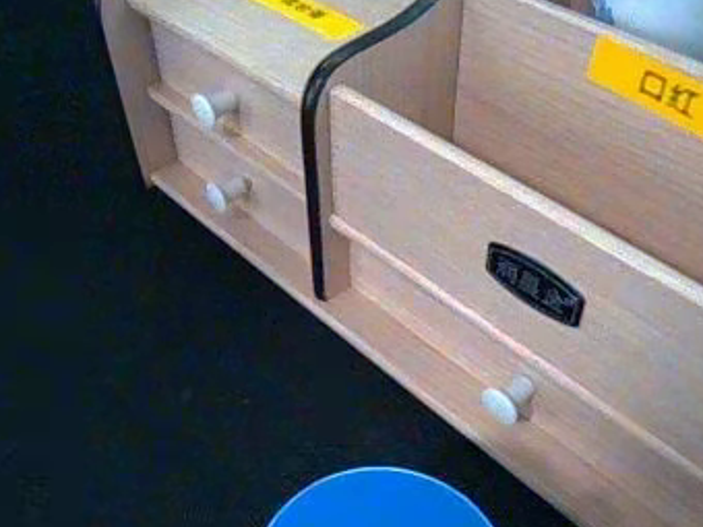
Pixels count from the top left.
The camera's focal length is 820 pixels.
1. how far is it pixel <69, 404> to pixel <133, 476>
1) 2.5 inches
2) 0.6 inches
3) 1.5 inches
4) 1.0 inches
3
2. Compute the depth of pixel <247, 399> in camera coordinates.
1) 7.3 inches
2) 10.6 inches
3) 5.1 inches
2
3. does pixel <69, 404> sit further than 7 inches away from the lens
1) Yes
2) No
1
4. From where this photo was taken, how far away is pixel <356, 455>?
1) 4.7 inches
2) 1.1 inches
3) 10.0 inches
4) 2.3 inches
3
